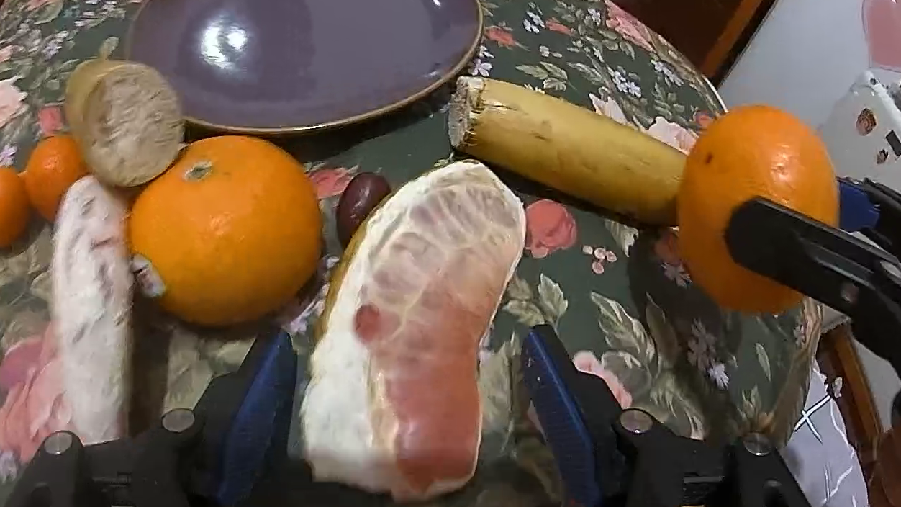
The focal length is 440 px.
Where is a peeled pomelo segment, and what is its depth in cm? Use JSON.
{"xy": [390, 410], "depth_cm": 10.0}
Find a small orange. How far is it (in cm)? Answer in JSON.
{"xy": [758, 150], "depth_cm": 9.3}
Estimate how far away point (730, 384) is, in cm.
13.1
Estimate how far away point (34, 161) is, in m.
0.126
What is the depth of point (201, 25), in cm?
21.2
